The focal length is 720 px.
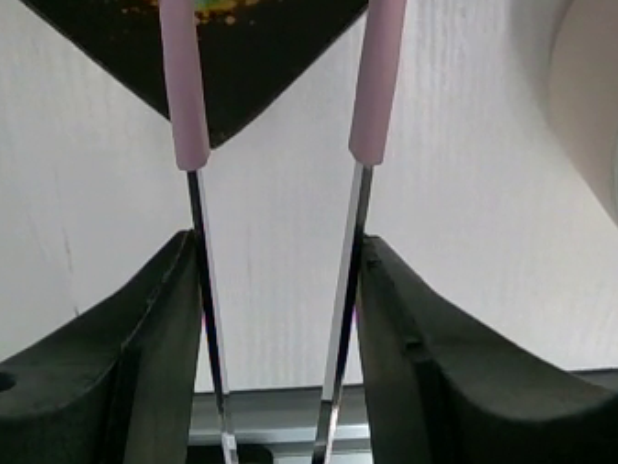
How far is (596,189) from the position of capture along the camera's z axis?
0.724 ft

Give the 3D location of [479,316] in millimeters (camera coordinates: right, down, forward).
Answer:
(70, 34, 300)

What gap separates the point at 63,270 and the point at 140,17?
0.116 m

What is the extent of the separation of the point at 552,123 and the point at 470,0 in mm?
55

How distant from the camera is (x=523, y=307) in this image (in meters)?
0.299

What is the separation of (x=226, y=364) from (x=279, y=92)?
0.455ft

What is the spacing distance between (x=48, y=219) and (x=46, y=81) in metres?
0.055

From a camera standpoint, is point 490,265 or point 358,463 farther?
point 358,463

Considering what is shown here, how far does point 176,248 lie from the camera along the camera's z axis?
0.428ft

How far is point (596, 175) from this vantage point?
0.214 metres

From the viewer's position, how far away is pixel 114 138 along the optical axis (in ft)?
0.795

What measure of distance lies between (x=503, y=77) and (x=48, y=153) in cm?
15.8

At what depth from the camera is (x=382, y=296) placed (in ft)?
0.358

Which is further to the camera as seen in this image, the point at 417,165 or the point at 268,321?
the point at 268,321

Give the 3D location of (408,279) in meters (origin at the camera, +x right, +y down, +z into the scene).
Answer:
(0.016, 0.007, 0.116)

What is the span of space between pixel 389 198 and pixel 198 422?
13.8 centimetres

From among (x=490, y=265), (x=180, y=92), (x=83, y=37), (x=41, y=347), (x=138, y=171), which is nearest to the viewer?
(x=41, y=347)

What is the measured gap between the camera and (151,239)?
0.267 meters

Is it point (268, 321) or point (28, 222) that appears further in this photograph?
point (268, 321)

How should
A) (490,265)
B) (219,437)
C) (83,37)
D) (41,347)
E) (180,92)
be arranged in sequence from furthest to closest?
(219,437) > (490,265) > (83,37) > (180,92) > (41,347)

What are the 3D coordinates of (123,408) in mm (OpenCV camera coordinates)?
(-19, 18, 74)

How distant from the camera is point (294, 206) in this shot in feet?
0.864

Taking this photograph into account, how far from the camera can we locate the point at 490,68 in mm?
237
